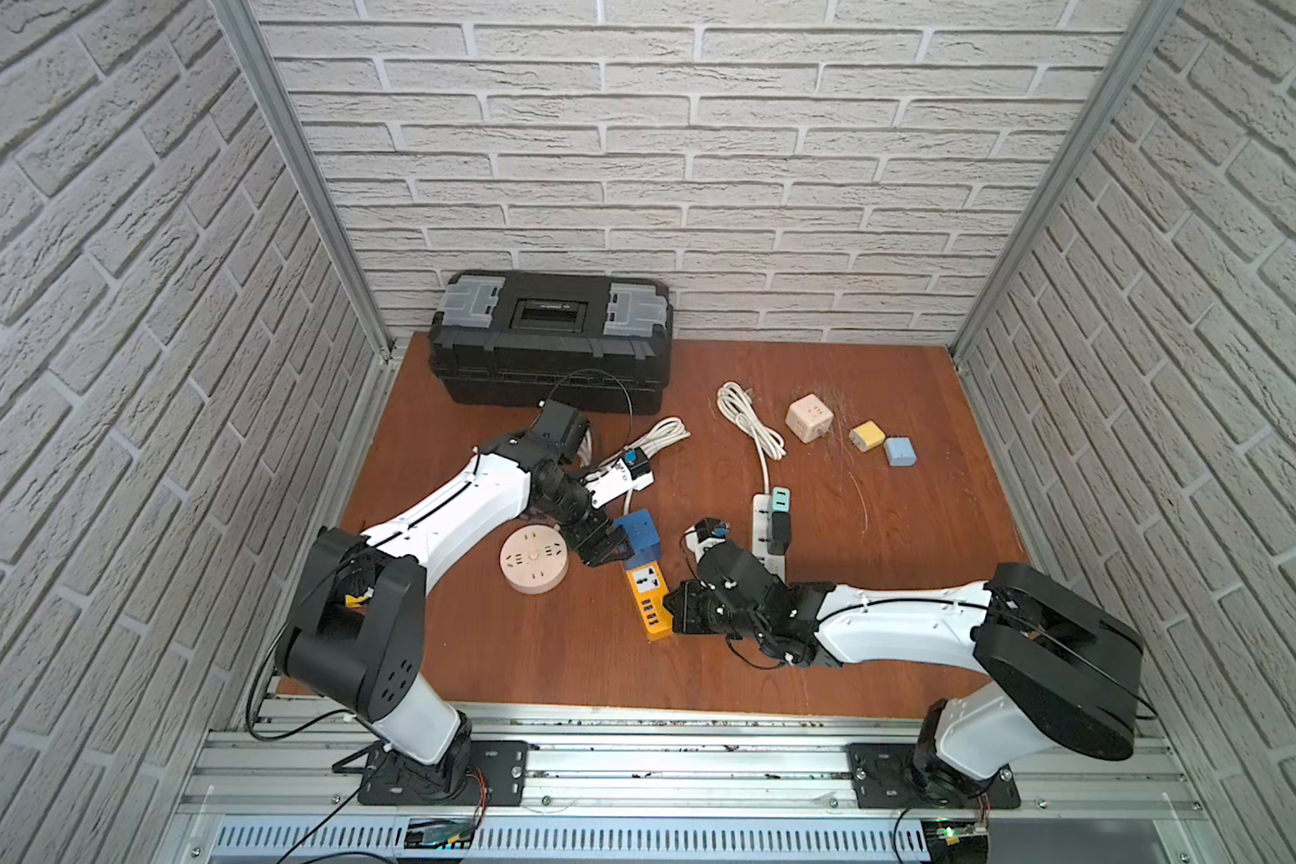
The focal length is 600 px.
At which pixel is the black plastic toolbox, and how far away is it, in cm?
(576, 343), 99.8 cm
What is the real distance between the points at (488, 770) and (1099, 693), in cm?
65.8
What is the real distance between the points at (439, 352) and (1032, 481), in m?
1.036
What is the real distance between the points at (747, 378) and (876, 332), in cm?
30.4
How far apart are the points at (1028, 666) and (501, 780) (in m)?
0.612
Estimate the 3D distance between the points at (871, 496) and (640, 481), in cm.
44.7
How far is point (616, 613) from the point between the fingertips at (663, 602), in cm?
7.8
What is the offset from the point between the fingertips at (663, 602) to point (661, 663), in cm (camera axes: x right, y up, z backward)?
-0.4, -8.1, 1.5
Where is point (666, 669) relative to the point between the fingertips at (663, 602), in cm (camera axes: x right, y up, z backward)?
0.3, -8.6, 2.2
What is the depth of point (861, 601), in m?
0.599
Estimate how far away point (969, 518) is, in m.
0.996
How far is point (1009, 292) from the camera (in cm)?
111.8
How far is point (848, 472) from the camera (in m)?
1.047
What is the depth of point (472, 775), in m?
0.750
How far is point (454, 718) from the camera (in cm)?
65.1
